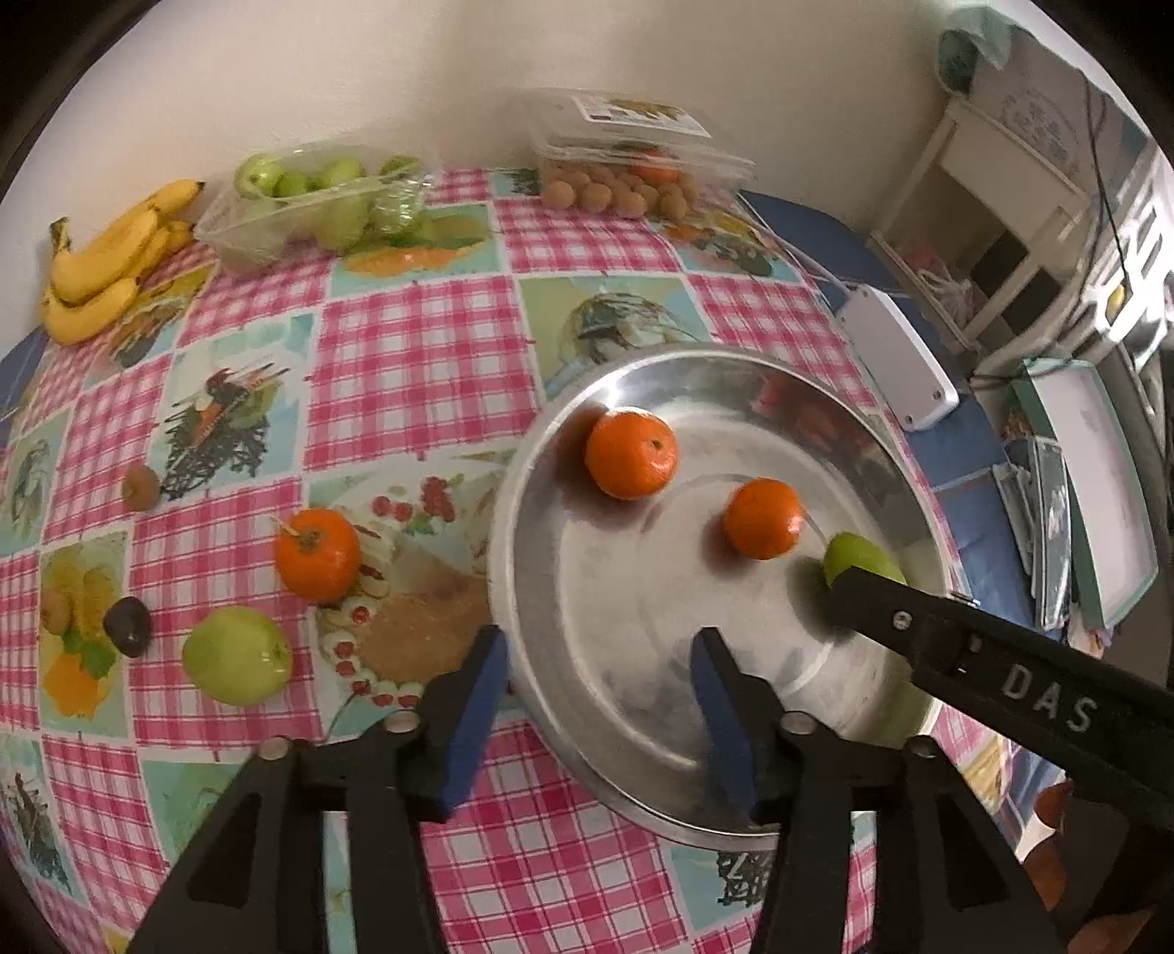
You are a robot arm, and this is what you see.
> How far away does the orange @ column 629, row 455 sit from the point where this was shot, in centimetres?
18 cm
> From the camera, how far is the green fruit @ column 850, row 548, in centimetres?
19 cm
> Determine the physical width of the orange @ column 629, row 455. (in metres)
0.04 m
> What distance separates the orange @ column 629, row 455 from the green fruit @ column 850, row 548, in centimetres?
11 cm
